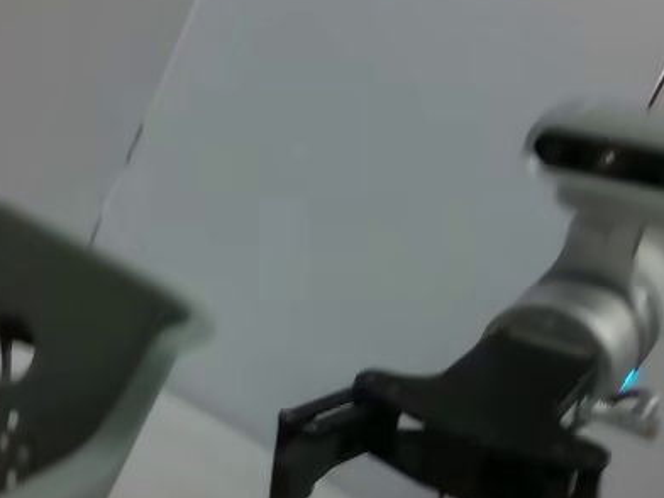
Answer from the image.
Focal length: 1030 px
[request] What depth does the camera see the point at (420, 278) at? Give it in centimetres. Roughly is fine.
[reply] 86 centimetres
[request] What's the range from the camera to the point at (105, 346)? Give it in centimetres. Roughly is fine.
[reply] 37 centimetres
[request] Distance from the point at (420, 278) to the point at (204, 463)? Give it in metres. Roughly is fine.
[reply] 0.24 metres
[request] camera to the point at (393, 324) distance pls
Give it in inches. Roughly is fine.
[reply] 34 inches
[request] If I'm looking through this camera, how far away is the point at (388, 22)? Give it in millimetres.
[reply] 872 millimetres
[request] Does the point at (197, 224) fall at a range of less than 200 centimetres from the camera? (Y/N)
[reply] Y
